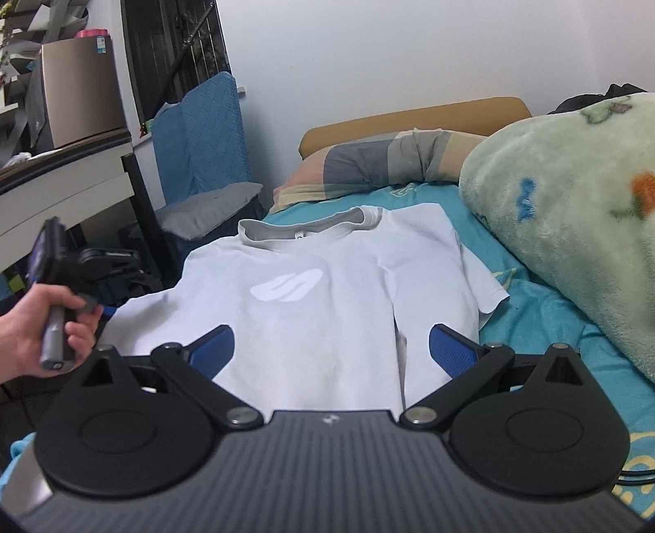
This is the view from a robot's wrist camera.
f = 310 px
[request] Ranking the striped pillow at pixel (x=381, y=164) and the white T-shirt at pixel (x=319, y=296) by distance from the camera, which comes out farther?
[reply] striped pillow
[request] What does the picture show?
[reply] A gripper with two blue-padded jaws faces a white shirt spread on a bed, with pillows and a fleece blanket behind it and a hand holding a dark device at the left.
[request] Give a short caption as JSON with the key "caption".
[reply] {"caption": "A white T-shirt laid out on a bed in front of a gripper"}
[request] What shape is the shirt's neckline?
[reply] The neckline is round.
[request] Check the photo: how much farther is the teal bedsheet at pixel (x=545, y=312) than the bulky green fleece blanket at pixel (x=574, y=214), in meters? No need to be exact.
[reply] 0.05
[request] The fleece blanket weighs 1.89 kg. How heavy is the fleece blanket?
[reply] The fleece blanket weighs 1.89 kg.
